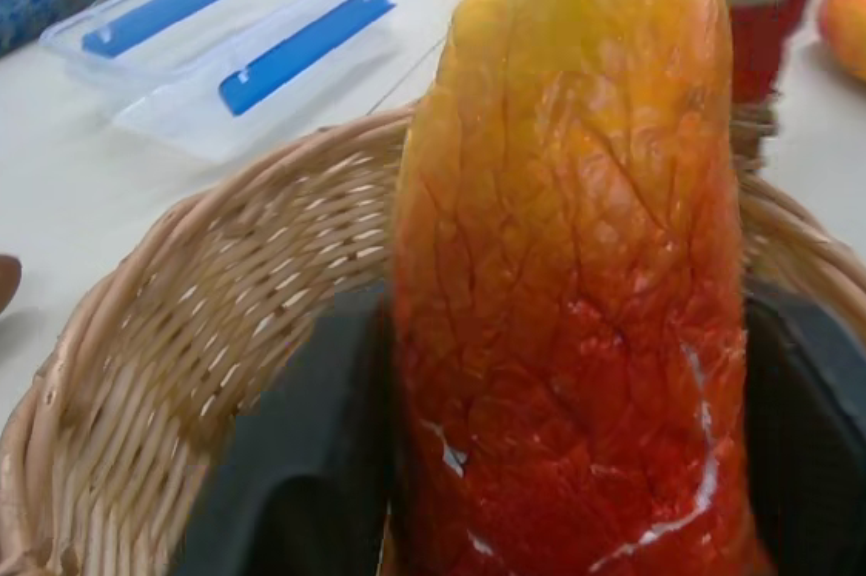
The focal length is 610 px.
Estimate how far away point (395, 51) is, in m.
0.443
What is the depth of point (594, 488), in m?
0.063
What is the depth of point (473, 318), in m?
0.065
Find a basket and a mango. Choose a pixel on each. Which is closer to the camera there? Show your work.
Basket: pixel (179, 339), depth ≈ 18.7 cm
Mango: pixel (566, 265), depth ≈ 6.3 cm
Compare the depths: 6.3 < 18.7
Closer to the camera: mango
